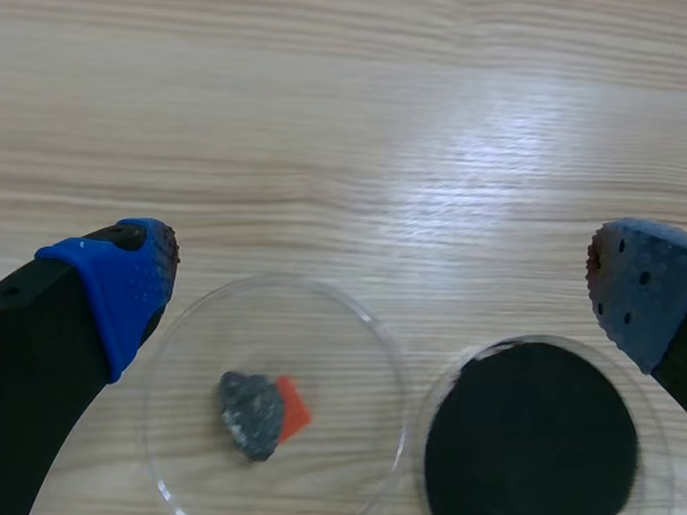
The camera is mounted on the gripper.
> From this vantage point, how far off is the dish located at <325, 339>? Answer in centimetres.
About 19.3 centimetres.
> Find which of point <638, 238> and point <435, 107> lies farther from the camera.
Point <435, 107>.
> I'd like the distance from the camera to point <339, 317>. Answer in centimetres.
About 19.6 centimetres.
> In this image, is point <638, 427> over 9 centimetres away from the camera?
Yep.
